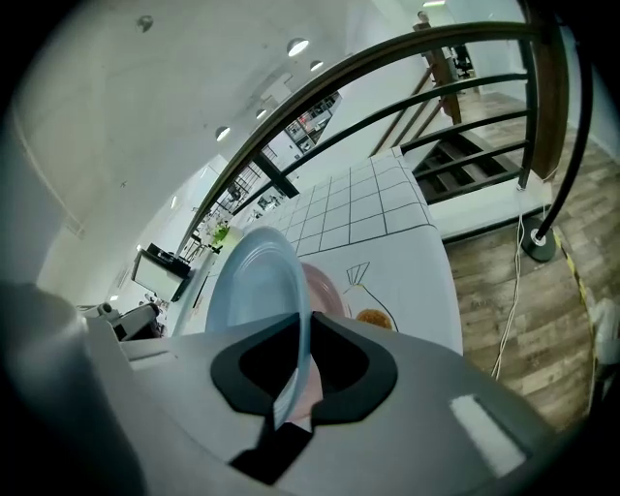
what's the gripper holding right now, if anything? it's holding a light blue plate by its edge.
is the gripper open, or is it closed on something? it's closed on something thin.
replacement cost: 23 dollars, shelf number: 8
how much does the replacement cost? the replacement costs 23 dollars.
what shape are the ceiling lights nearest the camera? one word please round
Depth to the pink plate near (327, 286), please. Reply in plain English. The pink plate near (327, 286) sits about 0.8 ft away.
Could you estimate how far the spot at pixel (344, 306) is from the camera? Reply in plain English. 0.7 ft.
